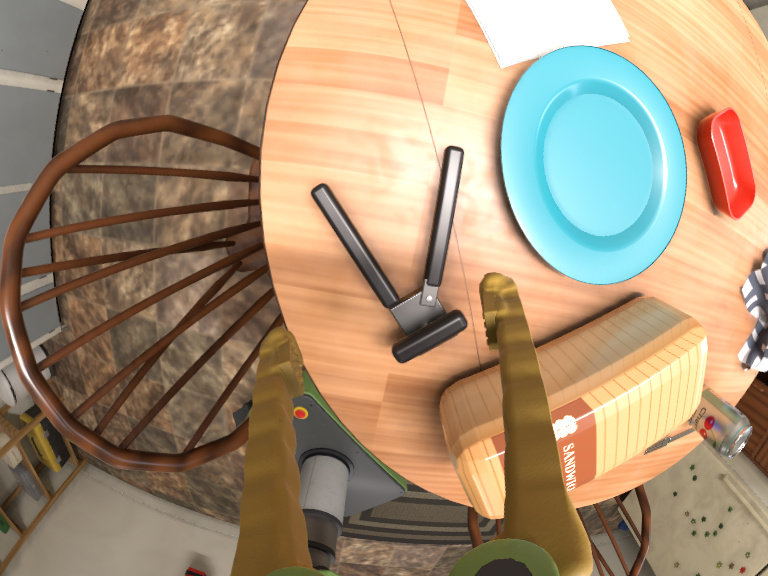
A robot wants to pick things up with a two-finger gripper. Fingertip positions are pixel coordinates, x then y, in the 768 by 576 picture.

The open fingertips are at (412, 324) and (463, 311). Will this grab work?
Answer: No

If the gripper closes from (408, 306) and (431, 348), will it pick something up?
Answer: Yes

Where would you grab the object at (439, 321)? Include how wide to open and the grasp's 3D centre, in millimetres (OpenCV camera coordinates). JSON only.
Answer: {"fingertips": [[390, 352], [459, 292]], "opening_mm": 83, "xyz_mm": [36, 32, 295]}

